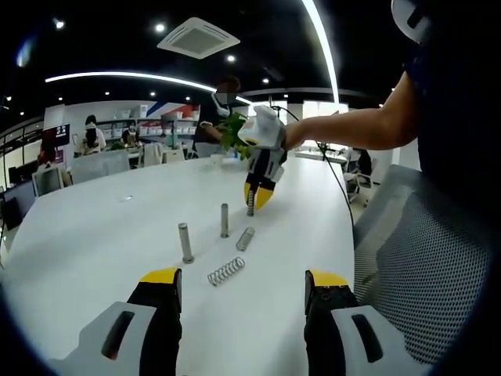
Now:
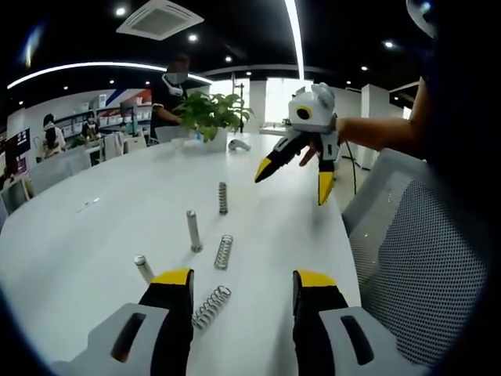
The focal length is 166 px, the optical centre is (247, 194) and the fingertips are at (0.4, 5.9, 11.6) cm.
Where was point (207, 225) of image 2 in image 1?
[235, 221]
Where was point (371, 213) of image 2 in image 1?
[378, 225]
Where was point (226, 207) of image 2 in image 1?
[253, 211]
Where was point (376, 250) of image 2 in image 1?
[377, 256]
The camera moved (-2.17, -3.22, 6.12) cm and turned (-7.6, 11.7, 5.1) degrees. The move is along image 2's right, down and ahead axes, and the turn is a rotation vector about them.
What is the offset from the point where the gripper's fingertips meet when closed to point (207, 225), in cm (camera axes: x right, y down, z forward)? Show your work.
Same point in image 1: (235, 221)
Lens distortion: small
Corrected for the turn = (235, 221) rotated by (7.6, -11.7, -5.1) degrees = (202, 202)
Parallax in y = 202 − 225 = -23 px
Pixels from centre = 202 − 194 = 8 px
Depth = (focal length × move down − pixels from centre × move ahead) / parallax = (166 × (-3.22) − 8 × 6.12) / (-23) = (-534.52 − 48.96) / (-23) = -583.48 / (-23) = 25.4 cm
Right of the camera ≈ -6.3 cm
Down from the camera ≈ 5.0 cm
From the fingertips = (right, down, depth) − fingertips = (-6.3, 5.0, 25.4) − (0.4, 5.9, 11.6) = (-6.7, -0.9, 13.8) cm
Is that point where the fingertips would close? no
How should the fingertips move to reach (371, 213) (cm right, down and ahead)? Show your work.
Same point in image 1: (378, 225)
Lens distortion: too large to triangulate
Estimated depth ≈ 23.8 cm
Right of the camera ≈ 22.5 cm
Down from the camera ≈ 3.5 cm
From the fingertips = (right, down, depth) − fingertips = (22.5, 3.5, 23.8) − (0.4, 5.9, 11.6) = (22.1, -2.4, 12.2) cm
Is that point where the fingertips would close? no
